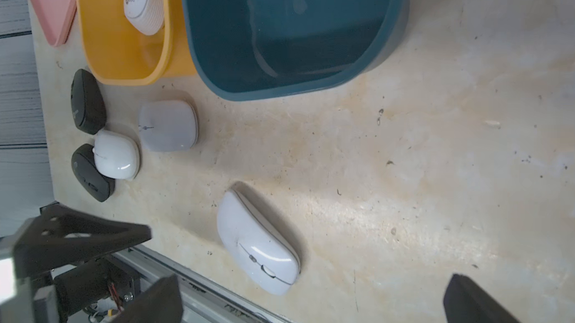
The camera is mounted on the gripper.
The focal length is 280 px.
[request] Is the dark mouse at (89, 110) too wide for fingers limited to a 7.7 centimeters opening?
a. Yes b. No
[reply] b
[request] The black mouse at (100, 185) stays where it is. Does the dark mouse at (89, 110) need to move up or down in the image to get there?
a. up b. down
[reply] b
[request] which direction does the black mouse at (100, 185) have to move sideways to be centered in the pic?
a. left b. right
[reply] b
